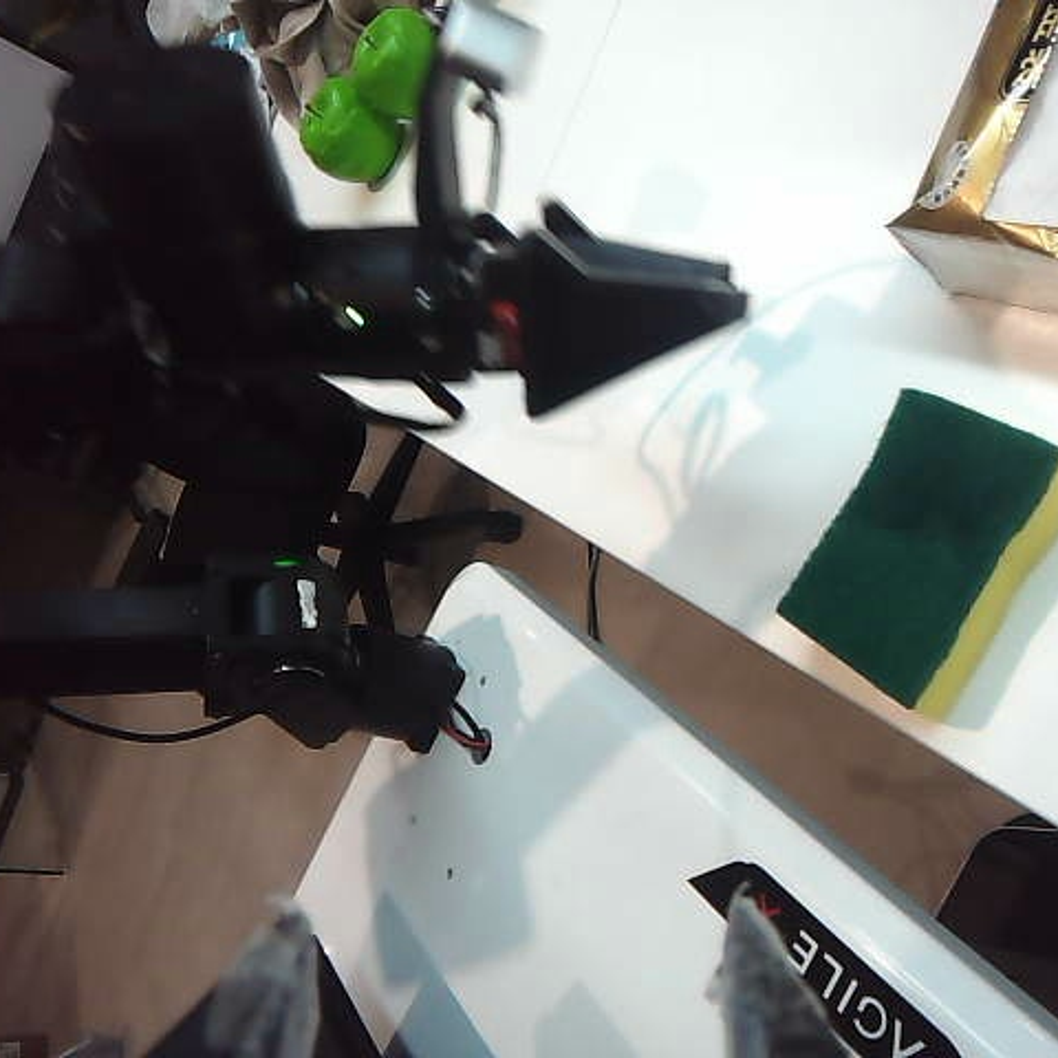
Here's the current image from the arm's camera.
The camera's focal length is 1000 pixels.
[request] The sponge at pixel column 962, row 501 width, in centimetres?
[reply] 6.8 cm
[request] What is the longest dimension of the sponge at pixel column 962, row 501, in centimetres?
[reply] 10.0 cm
